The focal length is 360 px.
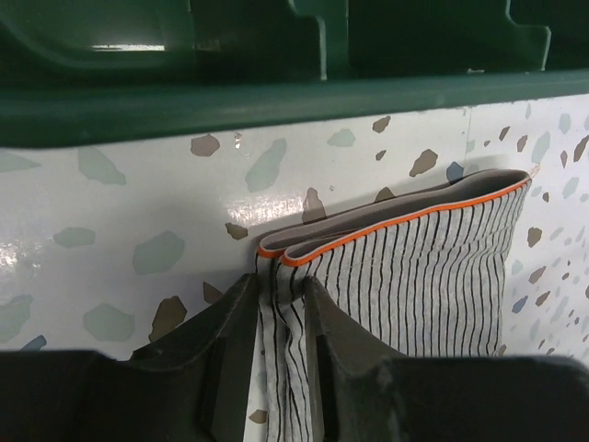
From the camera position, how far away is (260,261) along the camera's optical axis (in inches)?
5.82

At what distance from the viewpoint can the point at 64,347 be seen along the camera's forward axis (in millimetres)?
125

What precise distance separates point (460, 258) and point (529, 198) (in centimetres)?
8.2

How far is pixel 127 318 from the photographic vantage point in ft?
0.434

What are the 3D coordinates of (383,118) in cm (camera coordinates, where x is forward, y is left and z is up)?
(16.1, -3.7, 4.8)

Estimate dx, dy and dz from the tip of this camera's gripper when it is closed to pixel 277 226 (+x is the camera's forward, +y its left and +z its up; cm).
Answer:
(0.3, 0.2, 2.4)

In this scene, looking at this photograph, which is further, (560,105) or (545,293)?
(545,293)

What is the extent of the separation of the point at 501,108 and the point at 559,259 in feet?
0.517

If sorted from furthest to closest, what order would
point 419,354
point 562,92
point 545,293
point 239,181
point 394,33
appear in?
point 545,293 > point 419,354 > point 239,181 > point 394,33 > point 562,92

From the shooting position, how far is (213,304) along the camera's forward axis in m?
0.105

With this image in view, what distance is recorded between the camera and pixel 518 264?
0.255 meters

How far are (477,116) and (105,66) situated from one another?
0.573 feet

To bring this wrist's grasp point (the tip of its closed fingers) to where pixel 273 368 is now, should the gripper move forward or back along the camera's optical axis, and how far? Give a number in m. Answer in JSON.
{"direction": "forward", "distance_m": 0.019}

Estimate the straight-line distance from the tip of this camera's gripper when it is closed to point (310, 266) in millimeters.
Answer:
15

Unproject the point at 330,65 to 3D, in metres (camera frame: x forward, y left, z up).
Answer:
(0.137, -0.012, 0.061)

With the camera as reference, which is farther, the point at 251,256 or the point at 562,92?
the point at 251,256

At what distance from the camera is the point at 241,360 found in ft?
0.317

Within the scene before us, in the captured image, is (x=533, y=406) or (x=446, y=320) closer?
(x=533, y=406)

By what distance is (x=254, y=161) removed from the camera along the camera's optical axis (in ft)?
0.453

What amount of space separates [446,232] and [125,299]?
15.1 centimetres

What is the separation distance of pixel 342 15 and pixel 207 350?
12.6cm

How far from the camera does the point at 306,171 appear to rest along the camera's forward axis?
150mm

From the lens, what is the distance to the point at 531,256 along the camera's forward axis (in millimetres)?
261

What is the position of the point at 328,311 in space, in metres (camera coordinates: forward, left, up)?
(0.101, -0.008, -0.025)

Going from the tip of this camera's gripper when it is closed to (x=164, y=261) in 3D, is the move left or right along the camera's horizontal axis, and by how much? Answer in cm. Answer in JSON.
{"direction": "left", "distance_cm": 4.2}

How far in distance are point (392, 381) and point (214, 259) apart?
11.8 centimetres

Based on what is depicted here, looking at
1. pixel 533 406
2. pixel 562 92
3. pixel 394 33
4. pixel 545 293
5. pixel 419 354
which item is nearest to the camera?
pixel 533 406
